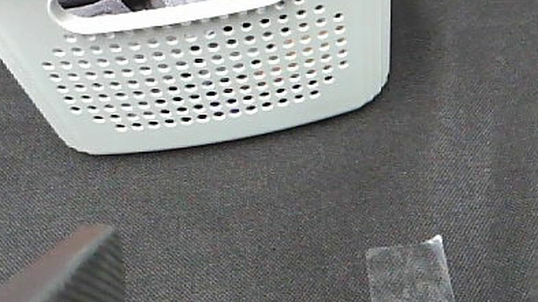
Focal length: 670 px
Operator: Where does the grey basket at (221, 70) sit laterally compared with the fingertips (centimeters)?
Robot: left: 5.7 cm
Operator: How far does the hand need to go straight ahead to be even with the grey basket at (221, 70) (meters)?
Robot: 0.273 m
